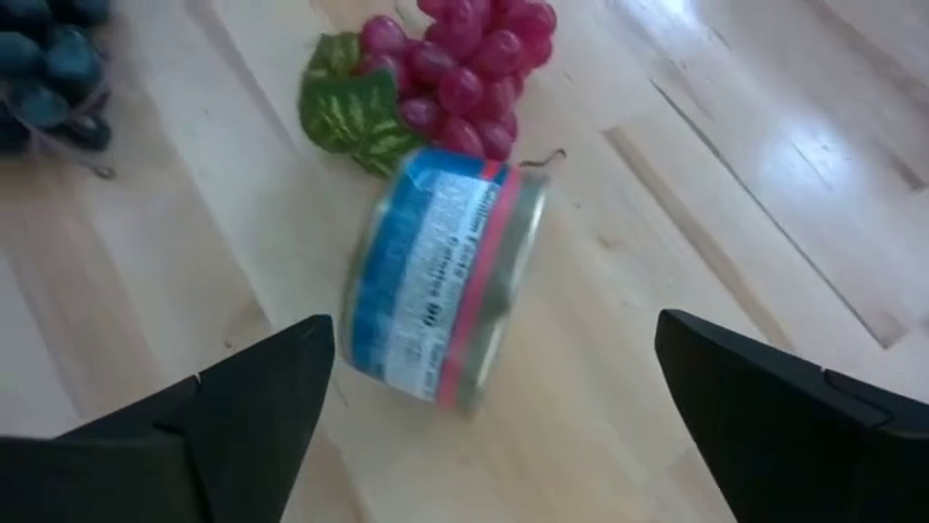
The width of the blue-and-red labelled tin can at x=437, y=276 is 0.044 m.
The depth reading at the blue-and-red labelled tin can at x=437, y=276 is 0.122 m.
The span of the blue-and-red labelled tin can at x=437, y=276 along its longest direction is 0.070 m.
